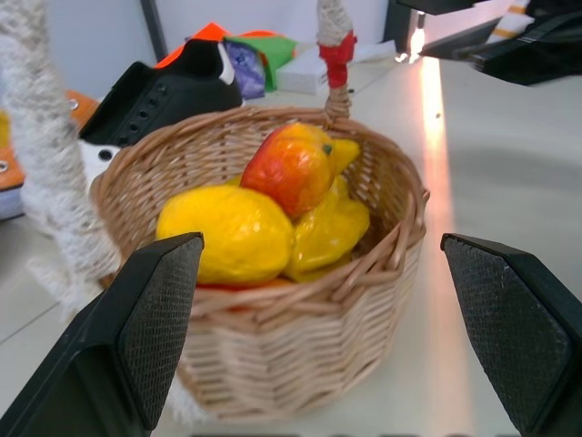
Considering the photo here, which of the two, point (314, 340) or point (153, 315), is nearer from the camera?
point (153, 315)

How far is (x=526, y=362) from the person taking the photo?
0.222ft

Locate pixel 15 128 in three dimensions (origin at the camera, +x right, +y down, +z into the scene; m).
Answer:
(-0.089, -0.029, 0.115)

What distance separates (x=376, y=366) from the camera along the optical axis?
0.691ft

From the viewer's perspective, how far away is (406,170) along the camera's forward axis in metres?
0.22

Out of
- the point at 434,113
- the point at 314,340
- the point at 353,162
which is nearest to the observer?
the point at 314,340

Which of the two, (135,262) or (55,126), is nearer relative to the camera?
(135,262)

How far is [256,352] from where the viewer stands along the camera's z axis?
6.10 inches

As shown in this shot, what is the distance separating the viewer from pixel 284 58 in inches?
24.76

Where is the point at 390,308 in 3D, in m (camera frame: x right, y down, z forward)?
(0.052, 0.046, 0.187)

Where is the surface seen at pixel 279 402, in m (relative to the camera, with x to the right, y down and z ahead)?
(-0.006, 0.095, 0.185)

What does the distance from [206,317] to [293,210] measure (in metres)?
0.09

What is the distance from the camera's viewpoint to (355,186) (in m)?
0.28

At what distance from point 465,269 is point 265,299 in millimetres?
76

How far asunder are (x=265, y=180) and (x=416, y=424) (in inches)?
6.02

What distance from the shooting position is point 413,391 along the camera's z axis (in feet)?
0.66

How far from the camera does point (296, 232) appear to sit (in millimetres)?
211

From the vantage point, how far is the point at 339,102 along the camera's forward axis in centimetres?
25.7

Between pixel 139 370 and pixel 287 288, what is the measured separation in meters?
0.08

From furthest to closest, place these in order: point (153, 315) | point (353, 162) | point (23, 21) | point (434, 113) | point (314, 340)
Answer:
point (434, 113) > point (353, 162) > point (314, 340) > point (23, 21) > point (153, 315)

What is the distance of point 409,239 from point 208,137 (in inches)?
7.12

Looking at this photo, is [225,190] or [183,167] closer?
[225,190]

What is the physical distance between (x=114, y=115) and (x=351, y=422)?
0.33 m
